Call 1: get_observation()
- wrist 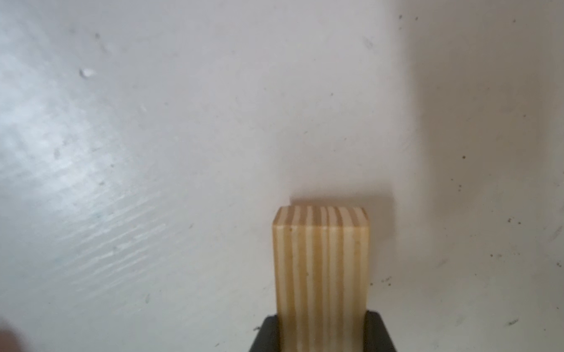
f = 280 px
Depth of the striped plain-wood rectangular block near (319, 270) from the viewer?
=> I'd say 8.9cm.
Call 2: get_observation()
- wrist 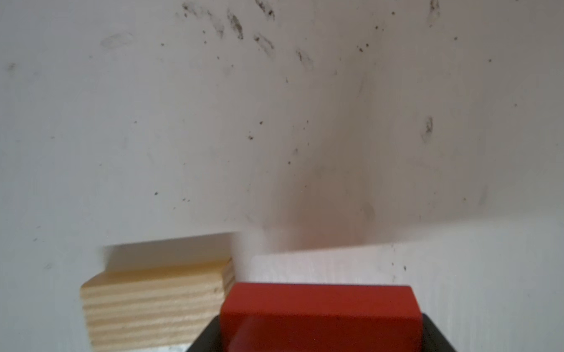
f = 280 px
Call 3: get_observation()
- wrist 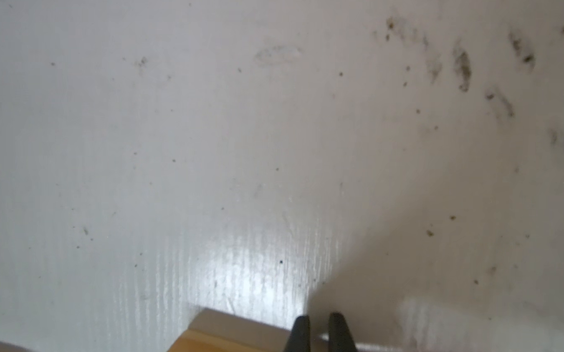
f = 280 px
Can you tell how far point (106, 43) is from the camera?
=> Its depth is about 10.3cm.
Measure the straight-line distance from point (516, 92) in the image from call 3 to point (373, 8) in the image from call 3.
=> Roughly 4.6cm in a straight line.
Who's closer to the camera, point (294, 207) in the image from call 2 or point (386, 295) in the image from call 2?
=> point (386, 295) in the image from call 2
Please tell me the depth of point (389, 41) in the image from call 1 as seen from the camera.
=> Looks like 9.7cm.
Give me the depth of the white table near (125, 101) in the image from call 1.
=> Maybe 9.0cm.
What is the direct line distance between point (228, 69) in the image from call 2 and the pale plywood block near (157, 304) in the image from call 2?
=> My estimate is 10.3cm.
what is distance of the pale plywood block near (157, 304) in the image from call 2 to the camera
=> Depth: 13.0cm.
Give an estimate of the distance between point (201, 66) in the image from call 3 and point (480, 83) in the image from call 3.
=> Best guess: 8.6cm.
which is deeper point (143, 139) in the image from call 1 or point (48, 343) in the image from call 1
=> Point (48, 343) in the image from call 1 is farther.
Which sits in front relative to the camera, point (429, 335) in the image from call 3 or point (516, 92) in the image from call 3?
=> Point (516, 92) in the image from call 3.
